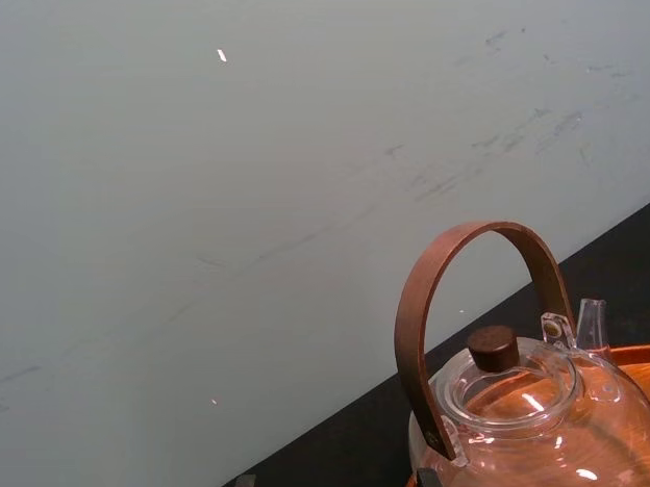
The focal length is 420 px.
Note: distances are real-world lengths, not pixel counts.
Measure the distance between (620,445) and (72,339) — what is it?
0.393 m

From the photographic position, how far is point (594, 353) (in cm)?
21.1

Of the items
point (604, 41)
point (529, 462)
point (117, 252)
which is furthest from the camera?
point (604, 41)

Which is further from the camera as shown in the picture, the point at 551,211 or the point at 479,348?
the point at 551,211

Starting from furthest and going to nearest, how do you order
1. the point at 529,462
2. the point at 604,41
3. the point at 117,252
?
1. the point at 604,41
2. the point at 117,252
3. the point at 529,462

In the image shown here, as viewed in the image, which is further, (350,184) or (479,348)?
(350,184)

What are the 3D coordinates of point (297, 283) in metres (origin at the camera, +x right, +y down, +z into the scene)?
(-0.027, 0.039, 0.403)

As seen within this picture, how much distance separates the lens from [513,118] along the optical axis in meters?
0.449

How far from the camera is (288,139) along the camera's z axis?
38.2 centimetres

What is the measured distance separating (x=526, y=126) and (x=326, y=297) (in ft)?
0.963

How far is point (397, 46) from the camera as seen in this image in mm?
397

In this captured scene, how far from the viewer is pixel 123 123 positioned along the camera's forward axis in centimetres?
34.6

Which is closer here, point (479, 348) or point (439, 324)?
point (479, 348)

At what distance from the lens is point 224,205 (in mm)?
375

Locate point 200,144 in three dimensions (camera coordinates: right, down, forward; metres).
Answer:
(-0.109, -0.087, 0.363)

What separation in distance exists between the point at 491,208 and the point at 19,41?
0.460 m

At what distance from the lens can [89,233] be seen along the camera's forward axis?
352 mm

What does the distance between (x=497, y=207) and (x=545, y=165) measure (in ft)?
0.259

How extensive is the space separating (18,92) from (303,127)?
9.06 inches

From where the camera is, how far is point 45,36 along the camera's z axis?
325 mm

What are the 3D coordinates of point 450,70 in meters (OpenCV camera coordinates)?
(0.128, -0.178, 0.419)

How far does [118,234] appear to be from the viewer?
14.05 inches

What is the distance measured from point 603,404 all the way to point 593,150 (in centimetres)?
40.2
